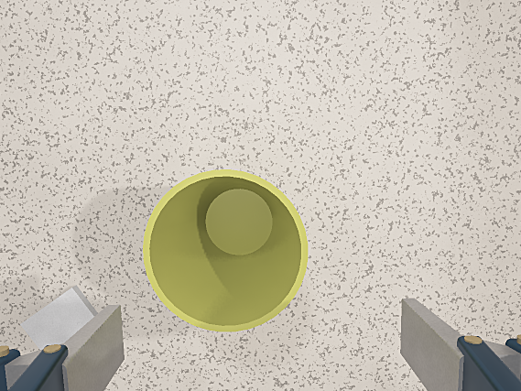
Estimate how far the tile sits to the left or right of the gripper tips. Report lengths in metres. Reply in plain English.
0.140 meters left, roughly.
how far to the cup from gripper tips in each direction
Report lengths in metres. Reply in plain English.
It needs 0.023 meters left, 0.003 meters up and 0.127 meters forward.
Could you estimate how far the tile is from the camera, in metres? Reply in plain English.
Depth: 0.300 meters.
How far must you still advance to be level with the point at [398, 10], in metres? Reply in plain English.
0.133 meters more.
